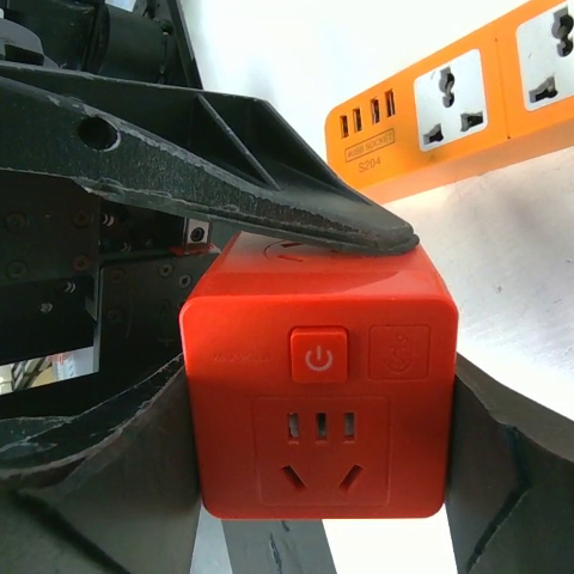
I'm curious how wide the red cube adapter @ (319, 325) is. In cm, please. 5.4
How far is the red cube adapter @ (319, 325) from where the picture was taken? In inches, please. 4.0
